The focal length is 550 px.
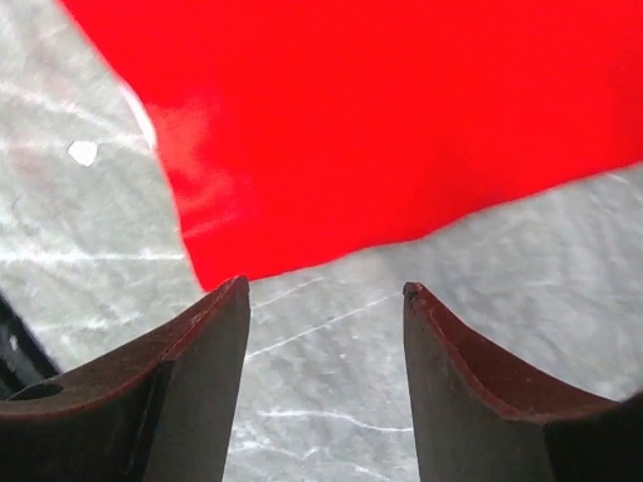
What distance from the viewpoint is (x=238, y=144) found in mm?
215

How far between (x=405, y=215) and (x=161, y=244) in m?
0.106

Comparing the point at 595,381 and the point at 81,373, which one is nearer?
the point at 81,373

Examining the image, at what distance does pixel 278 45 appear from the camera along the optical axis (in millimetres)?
196

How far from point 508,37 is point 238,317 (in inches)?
5.44

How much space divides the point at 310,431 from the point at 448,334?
0.659 feet

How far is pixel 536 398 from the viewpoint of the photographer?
0.232 ft

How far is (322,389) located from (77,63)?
18.0 centimetres

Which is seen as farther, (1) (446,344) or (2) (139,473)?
(1) (446,344)

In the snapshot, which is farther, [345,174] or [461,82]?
[345,174]

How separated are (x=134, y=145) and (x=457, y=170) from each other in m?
0.130

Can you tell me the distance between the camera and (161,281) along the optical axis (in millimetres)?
248

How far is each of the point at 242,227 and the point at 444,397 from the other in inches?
6.20

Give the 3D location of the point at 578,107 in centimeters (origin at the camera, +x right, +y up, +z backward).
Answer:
(9.9, 5.1, -20.4)

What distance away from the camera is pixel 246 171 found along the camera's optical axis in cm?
22.0

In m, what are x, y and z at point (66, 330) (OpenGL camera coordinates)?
(-0.120, -0.042, -0.262)

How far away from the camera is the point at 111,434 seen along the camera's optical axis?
0.064 meters

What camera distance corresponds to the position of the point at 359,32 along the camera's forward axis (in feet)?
0.628

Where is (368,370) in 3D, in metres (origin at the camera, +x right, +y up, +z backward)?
(0.023, -0.063, -0.266)

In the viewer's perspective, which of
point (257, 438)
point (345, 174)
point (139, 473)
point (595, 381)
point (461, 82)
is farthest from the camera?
point (257, 438)

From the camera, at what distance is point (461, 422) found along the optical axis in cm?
7.3

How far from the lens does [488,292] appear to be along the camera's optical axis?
9.62 inches

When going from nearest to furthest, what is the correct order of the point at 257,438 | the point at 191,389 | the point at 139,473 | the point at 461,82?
the point at 139,473
the point at 191,389
the point at 461,82
the point at 257,438
